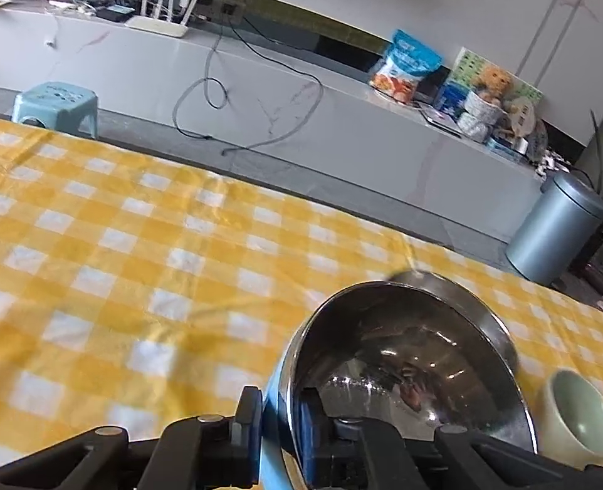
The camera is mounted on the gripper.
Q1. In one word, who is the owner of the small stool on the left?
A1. Unknown

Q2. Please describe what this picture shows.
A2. A black gripper is positioned at a shiny metal-lined bowl above a yellow and white checked cloth, with a small stool, a grey cylindrical container and a ledge holding various items in the background.

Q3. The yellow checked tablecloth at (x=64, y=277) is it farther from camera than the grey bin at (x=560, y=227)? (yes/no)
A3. No

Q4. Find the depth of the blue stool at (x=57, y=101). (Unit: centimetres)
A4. 111

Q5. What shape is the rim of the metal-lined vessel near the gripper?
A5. Round

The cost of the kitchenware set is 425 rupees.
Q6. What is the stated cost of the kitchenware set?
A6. 425 rupees

